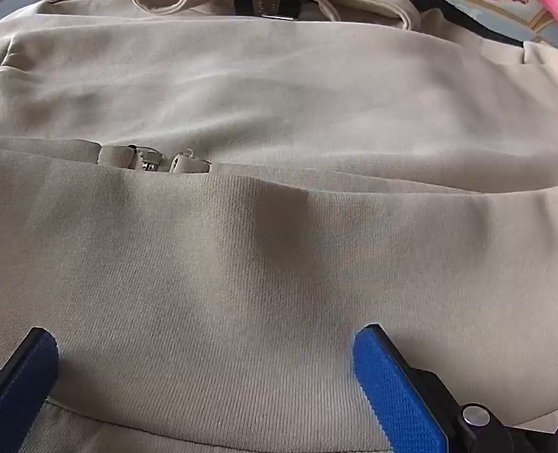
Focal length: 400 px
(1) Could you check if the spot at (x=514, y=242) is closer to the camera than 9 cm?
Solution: No.
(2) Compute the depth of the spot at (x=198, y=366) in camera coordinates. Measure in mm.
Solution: Roughly 109 mm.
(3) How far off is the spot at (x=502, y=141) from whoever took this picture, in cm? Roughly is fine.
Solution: Roughly 18 cm.
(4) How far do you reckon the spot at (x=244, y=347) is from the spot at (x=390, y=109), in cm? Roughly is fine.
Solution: Roughly 14 cm.
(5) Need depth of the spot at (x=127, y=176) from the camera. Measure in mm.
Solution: Roughly 134 mm.
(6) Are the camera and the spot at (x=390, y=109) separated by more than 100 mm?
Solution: Yes.
